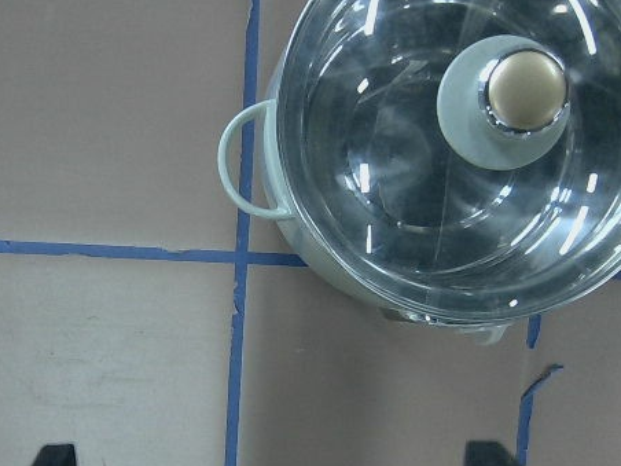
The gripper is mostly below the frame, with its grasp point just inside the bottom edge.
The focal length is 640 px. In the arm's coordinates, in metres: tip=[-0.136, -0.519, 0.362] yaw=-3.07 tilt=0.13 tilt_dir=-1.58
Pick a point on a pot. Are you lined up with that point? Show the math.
Pot: at (454, 121)
Going straight down, the gripper lands at: (243, 316)
Gap right in the image ≈ 0.109 m
Gap up in the image ≈ 0.119 m
Image right, in the arm's axes = (cos(yaw), sin(yaw)) = (cos(-3.07), sin(-3.07)) = (-0.997, -0.072)
Image up, in the arm's axes = (-sin(yaw), cos(yaw)) = (0.072, -0.997)
Move = gap right × image right + gap up × image up = 0.109 × (-0.997, -0.072) + 0.119 × (0.072, -0.997) = (-0.100, -0.126) m
Target = tip + move = (-0.136, -0.519) + (-0.100, -0.126) = (-0.236, -0.645) m
Distance to move = √((-0.100)² + (-0.126)²) = 0.161 m
Lined up (within 0.02 m)? 0.161 ≥ 0.02, so no
